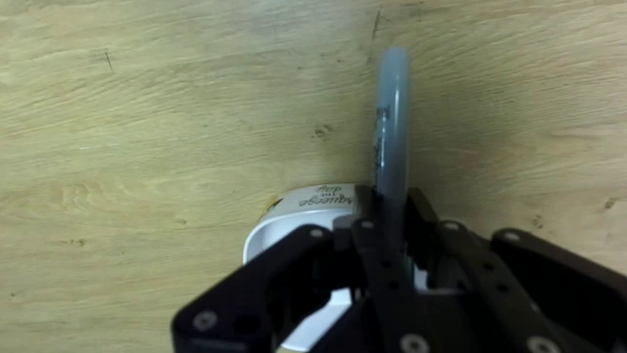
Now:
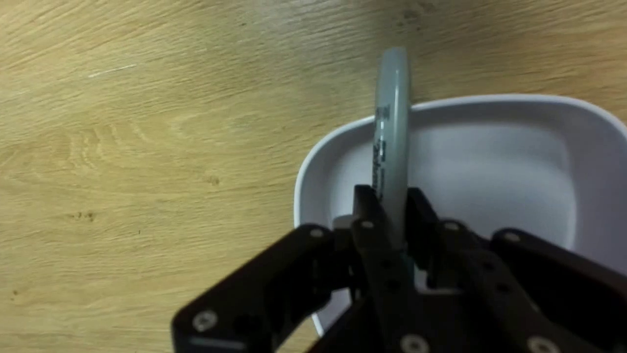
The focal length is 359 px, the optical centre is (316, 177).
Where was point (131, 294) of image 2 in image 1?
[116, 293]
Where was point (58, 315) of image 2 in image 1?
[53, 309]
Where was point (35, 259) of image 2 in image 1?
[31, 271]
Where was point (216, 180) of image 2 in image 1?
[184, 221]
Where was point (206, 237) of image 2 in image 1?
[176, 256]
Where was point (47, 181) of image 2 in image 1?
[42, 218]
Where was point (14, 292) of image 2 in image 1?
[12, 294]
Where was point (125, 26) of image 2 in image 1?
[110, 117]
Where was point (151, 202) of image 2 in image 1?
[133, 234]
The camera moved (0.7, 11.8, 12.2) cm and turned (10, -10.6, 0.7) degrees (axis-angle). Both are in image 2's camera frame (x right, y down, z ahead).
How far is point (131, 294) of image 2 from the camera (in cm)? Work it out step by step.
Same point in image 1: (116, 293)
Lens distortion: small
Without the rotation = (116, 293) rotated by (-10, 10.6, -0.7) degrees = (187, 356)
Disparity in y = 356 - 294 = 62 px
Pixels from centre = 356 - 177 = 179 px
Depth = (focal length * move down - pixels from centre * move ahead) / disparity = (359 * 11.8 - 179 * 12.2) / 62 = (4236.2 - 2183.8) / 62 = 2052.4 / 62 = 33.1 cm
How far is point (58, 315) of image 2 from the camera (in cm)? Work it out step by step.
Same point in image 1: (53, 309)
Lens distortion: small
Without the rotation = (53, 309) rotated by (-10, 10.6, -0.7) degrees = (130, 369)
Disparity in x = 130 - 58 = 72 px
Pixels from centre = 130 - 316 = -186 px
Depth = (focal length * move right - pixels from centre * move ahead) / disparity = (359 * 0.7 - (-186) * 12.2) / 72 = (251.3 - (-2269.2)) / 72 = 2520.5 / 72 = 35.0 cm
